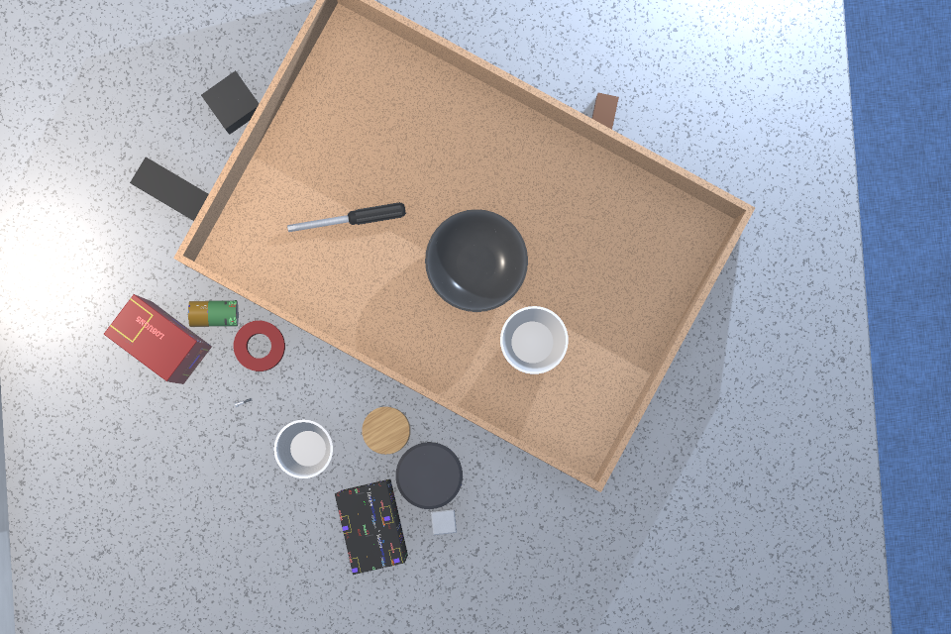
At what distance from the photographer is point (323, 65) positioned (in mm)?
2941

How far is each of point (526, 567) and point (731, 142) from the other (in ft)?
1.991

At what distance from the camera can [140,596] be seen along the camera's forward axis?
9.543ft

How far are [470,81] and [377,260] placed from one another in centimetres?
25.9

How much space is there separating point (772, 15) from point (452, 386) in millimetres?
634

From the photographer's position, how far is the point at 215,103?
9.469ft

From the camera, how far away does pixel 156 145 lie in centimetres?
293.7

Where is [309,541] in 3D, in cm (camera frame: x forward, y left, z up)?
(291.3, 21.2, -28.7)

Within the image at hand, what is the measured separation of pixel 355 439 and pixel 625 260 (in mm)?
416

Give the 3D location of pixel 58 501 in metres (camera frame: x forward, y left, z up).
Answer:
(2.914, 0.532, -0.236)

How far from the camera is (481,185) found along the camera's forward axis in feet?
9.627

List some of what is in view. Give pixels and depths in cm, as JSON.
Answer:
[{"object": "can", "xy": [429, 475], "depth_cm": 288.4}, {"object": "bowl", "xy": [476, 261], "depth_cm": 292.5}]

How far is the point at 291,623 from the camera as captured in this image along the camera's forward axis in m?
2.908

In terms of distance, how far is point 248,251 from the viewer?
2928mm

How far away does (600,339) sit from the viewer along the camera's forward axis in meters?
2.926
